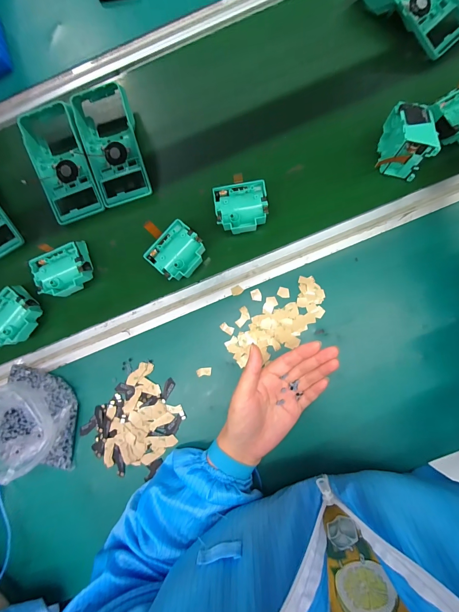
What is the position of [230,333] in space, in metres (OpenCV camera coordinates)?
(0.002, 0.039, 0.412)

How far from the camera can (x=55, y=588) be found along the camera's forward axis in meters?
0.40

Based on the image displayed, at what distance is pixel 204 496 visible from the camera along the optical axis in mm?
314

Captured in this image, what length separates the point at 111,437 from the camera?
1.326 ft

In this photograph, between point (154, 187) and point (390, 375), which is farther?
point (154, 187)

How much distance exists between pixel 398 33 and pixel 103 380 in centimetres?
72.5

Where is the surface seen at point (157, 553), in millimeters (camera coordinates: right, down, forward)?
(-75, 257, 295)

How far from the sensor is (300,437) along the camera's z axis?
0.39 metres

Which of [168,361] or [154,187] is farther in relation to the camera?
[154,187]

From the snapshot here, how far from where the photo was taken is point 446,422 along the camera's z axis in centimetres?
37.7

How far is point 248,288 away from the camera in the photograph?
0.42m

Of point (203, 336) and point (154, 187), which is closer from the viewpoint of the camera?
point (203, 336)

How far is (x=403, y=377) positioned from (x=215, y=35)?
637 mm

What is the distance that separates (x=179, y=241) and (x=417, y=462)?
43.8 cm

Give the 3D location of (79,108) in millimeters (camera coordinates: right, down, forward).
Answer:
(-244, -323, 464)

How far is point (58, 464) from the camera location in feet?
1.30

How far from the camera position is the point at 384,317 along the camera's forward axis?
399 mm

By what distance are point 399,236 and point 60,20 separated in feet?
2.43

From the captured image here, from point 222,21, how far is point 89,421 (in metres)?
0.70

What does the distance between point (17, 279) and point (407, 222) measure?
62.5cm

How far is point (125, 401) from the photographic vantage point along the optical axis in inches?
16.12
